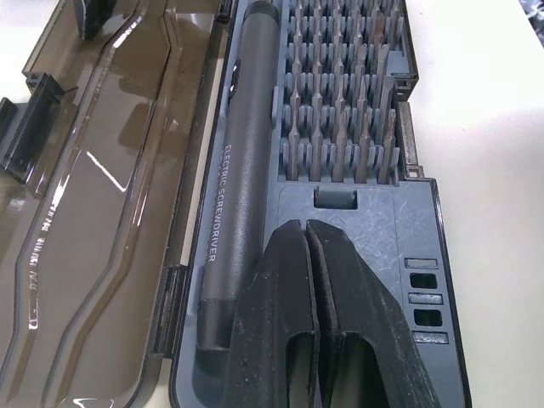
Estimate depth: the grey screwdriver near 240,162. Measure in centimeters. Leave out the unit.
10.8
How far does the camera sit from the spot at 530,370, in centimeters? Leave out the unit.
10.5
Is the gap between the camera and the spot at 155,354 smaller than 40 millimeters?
no
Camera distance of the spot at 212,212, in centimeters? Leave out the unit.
10.9
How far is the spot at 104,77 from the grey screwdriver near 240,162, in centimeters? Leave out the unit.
10.1
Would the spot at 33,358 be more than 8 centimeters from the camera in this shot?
yes
